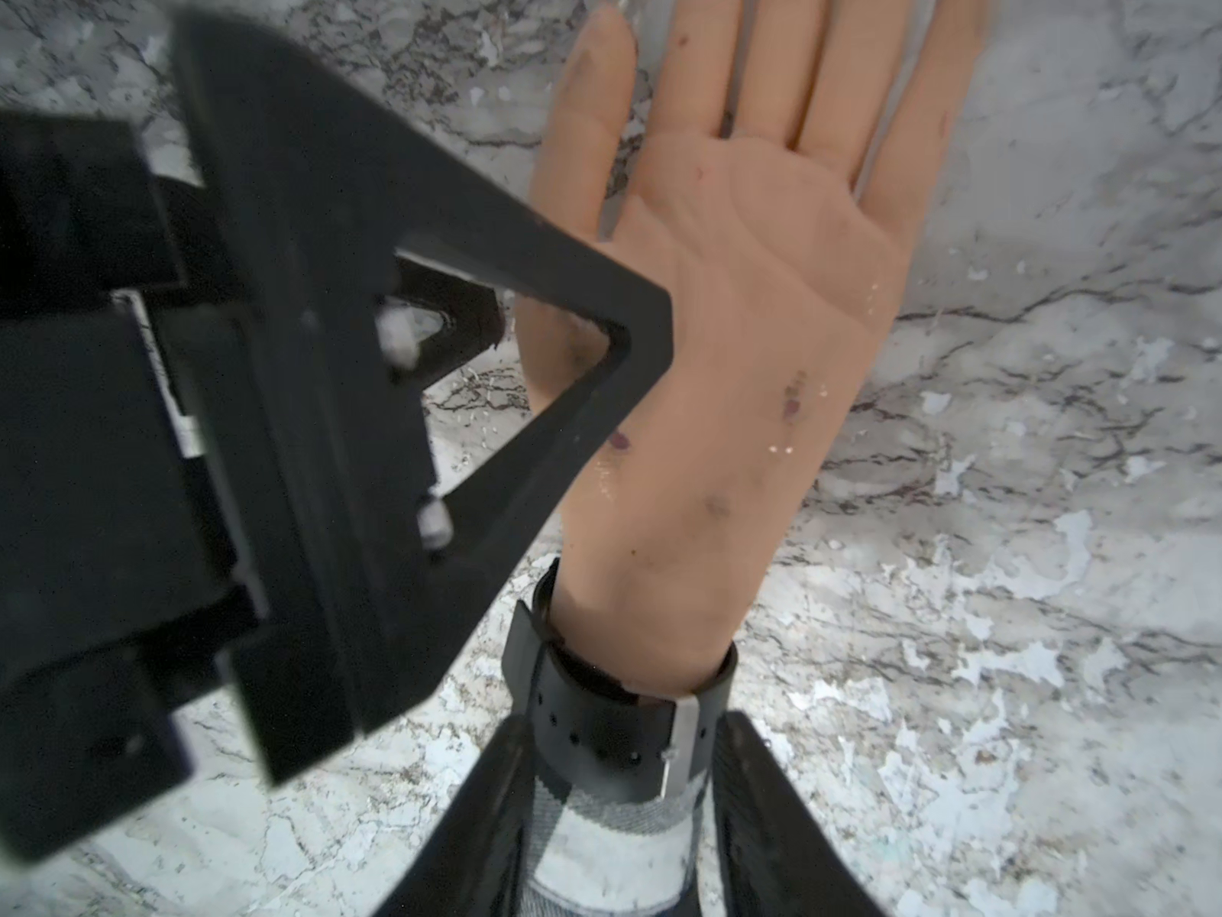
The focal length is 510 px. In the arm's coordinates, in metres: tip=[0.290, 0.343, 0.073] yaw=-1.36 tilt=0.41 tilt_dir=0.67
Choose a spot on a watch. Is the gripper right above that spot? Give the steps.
Watch: at (649, 746)
Where the gripper would land: (653, 605)
Error right in the picture ≈ 0.004 m
Error up in the picture ≈ -0.014 m
Picture right, in the arm's axes = (cos(yaw), sin(yaw)) = (cos(-1.36), sin(-1.36)) = (0.209, -0.978)
Picture up, in the arm's axes = (-sin(yaw), cos(yaw)) = (0.978, 0.209)
Move = error right · picture right + error up · picture up = 0.004 · (0.209, -0.978) + (-0.014) · (0.978, 0.209) = (-0.013, -0.007) m
Goal = tip + move = (0.290, 0.343) + (-0.013, -0.007) = (0.277, 0.336) m
Distance to move = √((-0.013)² + (-0.007)²) = 0.015 m
Lined up (within 0.02 m)? 0.015 < 0.02, so yes
